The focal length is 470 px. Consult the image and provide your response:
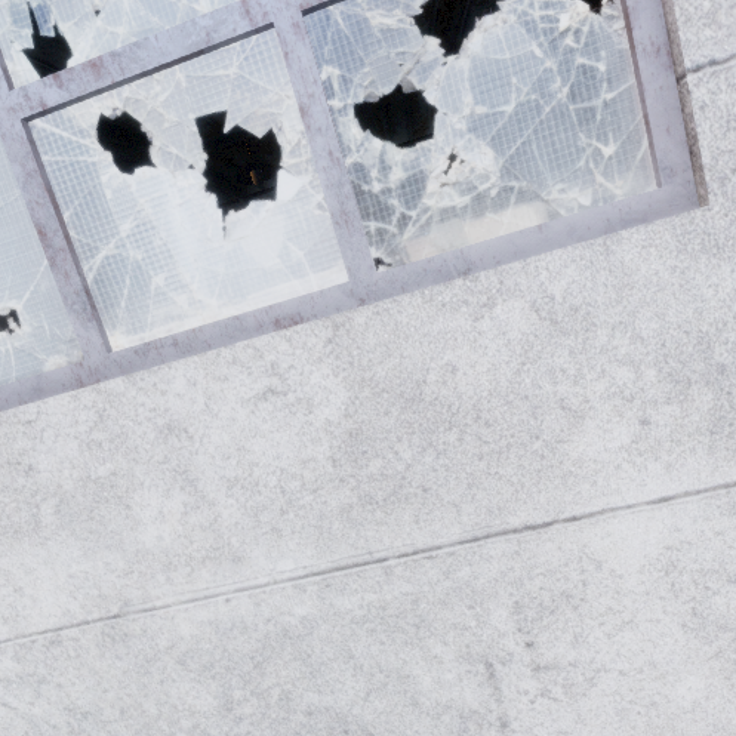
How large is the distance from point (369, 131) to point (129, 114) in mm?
5507

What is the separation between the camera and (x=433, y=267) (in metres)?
1.69

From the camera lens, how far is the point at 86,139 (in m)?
7.65

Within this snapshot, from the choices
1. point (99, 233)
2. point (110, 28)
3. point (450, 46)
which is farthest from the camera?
point (99, 233)

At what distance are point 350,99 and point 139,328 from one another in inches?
249

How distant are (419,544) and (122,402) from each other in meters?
1.27

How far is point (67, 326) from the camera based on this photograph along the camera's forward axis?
317 inches

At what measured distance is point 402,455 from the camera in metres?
1.76

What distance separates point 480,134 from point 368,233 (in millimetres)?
5630

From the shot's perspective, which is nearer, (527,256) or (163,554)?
(527,256)

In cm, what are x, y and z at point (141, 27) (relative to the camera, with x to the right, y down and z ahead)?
(-242, -364, 511)

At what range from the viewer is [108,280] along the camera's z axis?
9.41 meters

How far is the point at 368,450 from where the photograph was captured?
5.81ft

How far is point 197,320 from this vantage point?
492 inches

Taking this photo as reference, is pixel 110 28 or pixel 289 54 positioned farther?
pixel 110 28

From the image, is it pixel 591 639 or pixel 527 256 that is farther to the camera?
pixel 591 639

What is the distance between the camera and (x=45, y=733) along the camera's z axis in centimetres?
217

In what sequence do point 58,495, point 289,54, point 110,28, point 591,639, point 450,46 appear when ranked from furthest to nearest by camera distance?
1. point 450,46
2. point 110,28
3. point 58,495
4. point 591,639
5. point 289,54

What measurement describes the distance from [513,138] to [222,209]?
28.5 ft

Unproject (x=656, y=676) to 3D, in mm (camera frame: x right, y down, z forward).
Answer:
(1107, 1179, 1795)

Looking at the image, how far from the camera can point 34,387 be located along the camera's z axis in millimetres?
1945

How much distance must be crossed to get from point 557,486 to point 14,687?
2508 mm

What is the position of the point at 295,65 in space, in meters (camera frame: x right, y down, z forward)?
(-0.25, -1.03, 1.62)
